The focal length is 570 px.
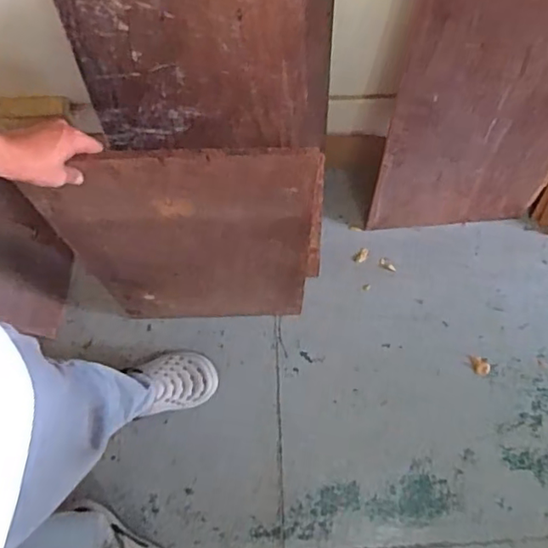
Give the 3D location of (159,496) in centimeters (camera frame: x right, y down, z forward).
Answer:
(-23.3, 44.4, 129.6)

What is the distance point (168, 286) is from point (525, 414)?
82.3 cm

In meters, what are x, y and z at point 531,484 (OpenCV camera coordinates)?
(0.546, 0.429, 1.278)

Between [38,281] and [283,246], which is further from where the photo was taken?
[38,281]

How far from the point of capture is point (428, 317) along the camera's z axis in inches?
53.03

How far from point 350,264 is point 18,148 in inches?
35.76

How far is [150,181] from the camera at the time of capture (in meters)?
0.74

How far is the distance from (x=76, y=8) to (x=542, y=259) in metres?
1.16

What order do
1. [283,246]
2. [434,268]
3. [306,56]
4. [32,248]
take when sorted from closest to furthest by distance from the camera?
[306,56] < [283,246] < [32,248] < [434,268]

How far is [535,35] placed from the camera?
0.77 meters

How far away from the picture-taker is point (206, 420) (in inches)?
52.20

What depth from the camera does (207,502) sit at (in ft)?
4.26

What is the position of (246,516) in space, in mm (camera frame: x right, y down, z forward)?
(-51, 482, 1288)

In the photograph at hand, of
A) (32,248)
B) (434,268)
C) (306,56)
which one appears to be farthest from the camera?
(434,268)

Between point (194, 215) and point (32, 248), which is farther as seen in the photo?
point (32, 248)

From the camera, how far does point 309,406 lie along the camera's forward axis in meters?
1.33

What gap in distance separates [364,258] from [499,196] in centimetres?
34.4

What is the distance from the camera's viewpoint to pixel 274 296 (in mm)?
1216

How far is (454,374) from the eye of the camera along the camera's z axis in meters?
1.33

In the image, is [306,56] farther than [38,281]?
No

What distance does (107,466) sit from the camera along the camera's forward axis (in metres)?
1.30

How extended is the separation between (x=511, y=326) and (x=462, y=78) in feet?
2.26

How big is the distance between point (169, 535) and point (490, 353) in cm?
78.4
